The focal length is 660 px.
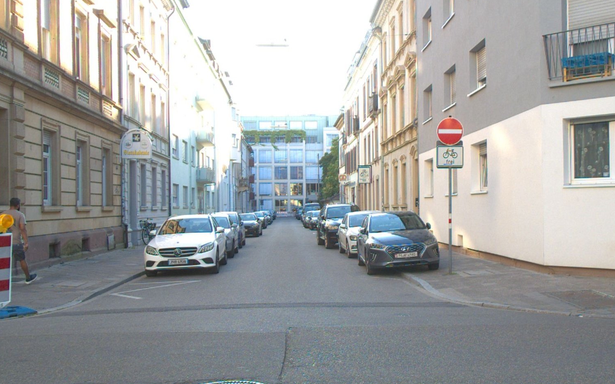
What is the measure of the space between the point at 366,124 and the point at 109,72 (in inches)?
931

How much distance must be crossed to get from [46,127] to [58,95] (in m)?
0.91

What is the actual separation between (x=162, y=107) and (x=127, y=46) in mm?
8727

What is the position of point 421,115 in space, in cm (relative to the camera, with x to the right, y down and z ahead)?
(451, -288, 2603)

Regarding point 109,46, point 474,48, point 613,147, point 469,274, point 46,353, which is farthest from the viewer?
point 109,46

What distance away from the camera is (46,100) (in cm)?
1806

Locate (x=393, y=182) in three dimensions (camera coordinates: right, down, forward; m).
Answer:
(4.47, -0.49, 34.28)

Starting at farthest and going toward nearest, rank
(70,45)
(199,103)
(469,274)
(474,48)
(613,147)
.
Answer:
(199,103)
(70,45)
(474,48)
(469,274)
(613,147)

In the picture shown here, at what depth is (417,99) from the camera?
93.1ft

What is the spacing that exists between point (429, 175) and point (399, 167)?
677 centimetres

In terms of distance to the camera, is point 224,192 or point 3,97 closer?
point 3,97

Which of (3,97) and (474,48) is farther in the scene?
(474,48)

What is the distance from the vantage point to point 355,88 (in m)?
52.3

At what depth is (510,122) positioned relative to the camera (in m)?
15.5

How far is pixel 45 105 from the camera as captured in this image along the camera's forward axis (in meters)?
18.1

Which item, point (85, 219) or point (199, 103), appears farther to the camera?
point (199, 103)

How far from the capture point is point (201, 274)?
1666 cm

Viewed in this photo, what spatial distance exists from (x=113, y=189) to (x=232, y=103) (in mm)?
50565

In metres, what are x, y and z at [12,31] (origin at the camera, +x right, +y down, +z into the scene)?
(-6.88, -3.56, 15.78)

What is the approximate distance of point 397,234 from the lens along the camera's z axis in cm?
1577

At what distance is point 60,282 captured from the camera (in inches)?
574

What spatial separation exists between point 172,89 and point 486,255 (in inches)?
972

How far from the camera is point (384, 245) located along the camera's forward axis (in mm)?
15658
